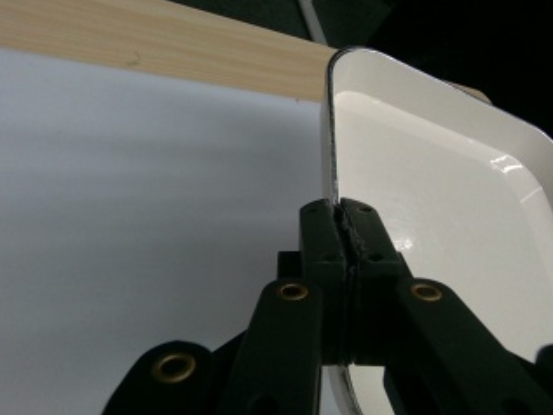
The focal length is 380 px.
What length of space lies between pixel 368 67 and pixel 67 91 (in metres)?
0.15

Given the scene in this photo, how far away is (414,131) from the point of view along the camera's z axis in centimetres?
18.0

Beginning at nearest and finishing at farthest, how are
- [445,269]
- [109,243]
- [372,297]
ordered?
[372,297], [445,269], [109,243]

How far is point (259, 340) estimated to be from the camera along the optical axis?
0.06 meters

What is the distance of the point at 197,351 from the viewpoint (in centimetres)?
5.8

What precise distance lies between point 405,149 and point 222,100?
13.0 centimetres

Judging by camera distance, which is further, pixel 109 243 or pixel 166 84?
pixel 166 84

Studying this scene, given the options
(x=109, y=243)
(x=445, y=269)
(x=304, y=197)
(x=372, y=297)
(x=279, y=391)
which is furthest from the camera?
(x=304, y=197)

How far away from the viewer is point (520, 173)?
0.637 feet

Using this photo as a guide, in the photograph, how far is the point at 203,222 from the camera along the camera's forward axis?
0.20m

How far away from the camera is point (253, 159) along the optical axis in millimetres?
240

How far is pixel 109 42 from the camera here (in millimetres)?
246

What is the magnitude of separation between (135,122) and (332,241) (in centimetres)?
16.7

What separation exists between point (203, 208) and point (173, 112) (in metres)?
0.06

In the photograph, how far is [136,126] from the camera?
0.21 metres

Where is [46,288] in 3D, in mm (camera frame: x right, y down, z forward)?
(-93, 33, 157)

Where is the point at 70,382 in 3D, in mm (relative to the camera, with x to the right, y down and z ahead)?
(-78, 66, 147)

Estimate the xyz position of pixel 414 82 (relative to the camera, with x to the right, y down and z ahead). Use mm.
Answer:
(63, -57, 169)

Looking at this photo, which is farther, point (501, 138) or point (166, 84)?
point (166, 84)

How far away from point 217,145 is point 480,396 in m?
0.20

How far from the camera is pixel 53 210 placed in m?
0.17

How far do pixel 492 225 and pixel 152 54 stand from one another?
0.761 ft

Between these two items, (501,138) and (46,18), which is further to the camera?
(46,18)
